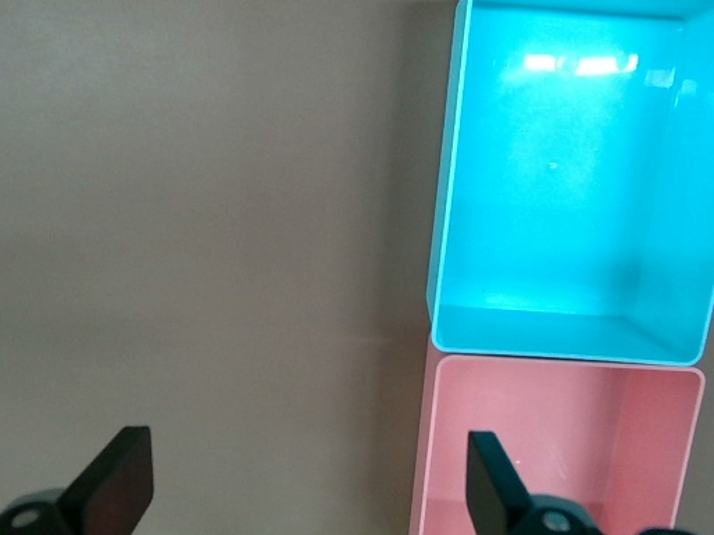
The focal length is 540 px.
1. need distance the pink bin at pixel column 553, row 453 to the spot at pixel column 335, row 239
Report lengths in cm.
34.0
2. Camera-to-pink bin at pixel column 553, row 453 range? Report lengths in cm.
60.3
3. Distance between the spot at pixel column 316, row 296 and the spot at pixel column 20, row 485 please
Report lengths in cm.
40.3
4. Would the spot at pixel column 316, row 296 be more than 30 cm from the camera in this shot? Answer yes or no.
yes
